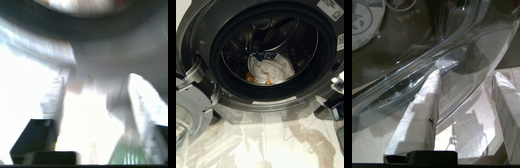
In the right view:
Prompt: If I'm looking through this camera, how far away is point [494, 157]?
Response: 24 in

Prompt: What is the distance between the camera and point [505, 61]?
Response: 27 in

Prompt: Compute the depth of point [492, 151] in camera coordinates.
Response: 25 in

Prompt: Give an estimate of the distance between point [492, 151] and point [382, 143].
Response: 19 in

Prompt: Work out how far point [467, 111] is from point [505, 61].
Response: 12 in

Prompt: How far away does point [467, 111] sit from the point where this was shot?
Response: 28 in

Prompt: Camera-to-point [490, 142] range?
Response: 25 in

